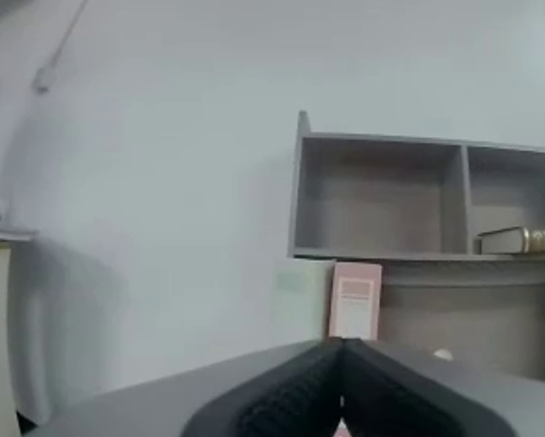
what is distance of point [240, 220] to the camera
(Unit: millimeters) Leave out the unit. 658
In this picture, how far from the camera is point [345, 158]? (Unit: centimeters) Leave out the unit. 57.7
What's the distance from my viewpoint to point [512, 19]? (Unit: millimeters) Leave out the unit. 557
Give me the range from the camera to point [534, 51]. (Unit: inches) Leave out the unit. 20.8
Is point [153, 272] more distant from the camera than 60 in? No
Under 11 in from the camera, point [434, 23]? No
